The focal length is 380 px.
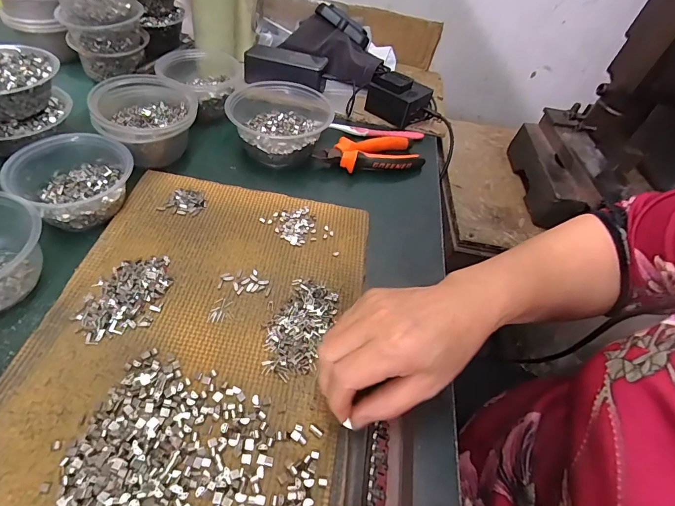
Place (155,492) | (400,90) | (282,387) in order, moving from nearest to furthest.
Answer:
(155,492), (282,387), (400,90)

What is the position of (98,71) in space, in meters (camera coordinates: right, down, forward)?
(-0.352, -0.268, 0.521)

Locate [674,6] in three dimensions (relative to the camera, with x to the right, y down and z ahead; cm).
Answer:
(32.7, -24.3, 39.4)

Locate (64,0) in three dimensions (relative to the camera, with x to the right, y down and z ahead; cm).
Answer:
(-35.6, -32.9, 45.3)

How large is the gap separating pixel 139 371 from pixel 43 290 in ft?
0.444

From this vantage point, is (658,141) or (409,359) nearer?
(409,359)

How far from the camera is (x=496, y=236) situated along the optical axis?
502mm

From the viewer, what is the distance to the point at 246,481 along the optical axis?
0.260 metres

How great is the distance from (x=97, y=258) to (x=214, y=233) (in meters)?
0.113

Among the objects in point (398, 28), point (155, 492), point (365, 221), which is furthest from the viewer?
point (398, 28)

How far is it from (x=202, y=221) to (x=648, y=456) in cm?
37.9

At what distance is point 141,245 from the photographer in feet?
1.213

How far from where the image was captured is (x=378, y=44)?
71.2 cm

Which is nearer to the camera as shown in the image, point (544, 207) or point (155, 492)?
point (155, 492)

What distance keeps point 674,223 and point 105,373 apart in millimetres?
442

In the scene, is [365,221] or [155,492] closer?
[155,492]

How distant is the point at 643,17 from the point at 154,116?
0.572 m

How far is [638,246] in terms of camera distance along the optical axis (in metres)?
0.328

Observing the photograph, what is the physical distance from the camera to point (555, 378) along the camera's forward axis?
0.411 metres

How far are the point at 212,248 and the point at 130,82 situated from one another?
0.251 m

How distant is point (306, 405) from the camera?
30.2 centimetres

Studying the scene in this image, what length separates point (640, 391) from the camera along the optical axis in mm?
233

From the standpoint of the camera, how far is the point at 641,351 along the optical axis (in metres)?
0.251
